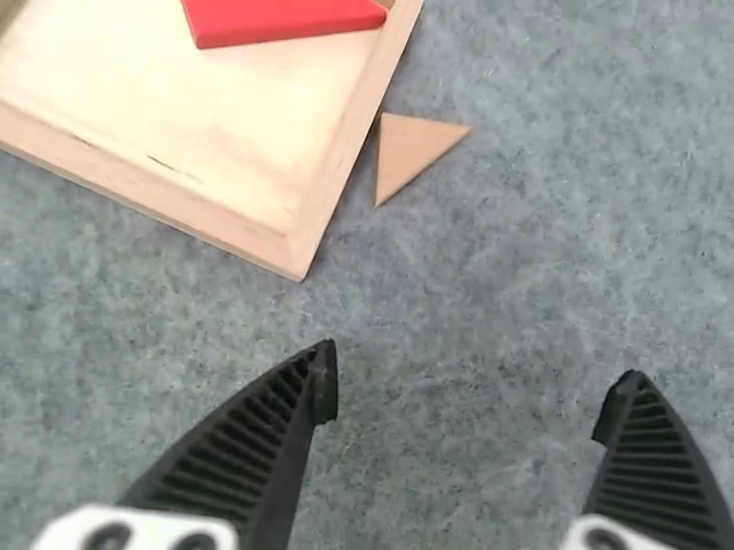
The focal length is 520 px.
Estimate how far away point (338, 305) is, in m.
0.18
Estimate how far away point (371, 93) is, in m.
0.18
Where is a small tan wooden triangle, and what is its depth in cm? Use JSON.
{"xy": [414, 142], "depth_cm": 18.9}
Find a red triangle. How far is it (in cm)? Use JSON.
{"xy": [220, 23], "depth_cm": 16.9}
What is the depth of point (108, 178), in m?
0.15
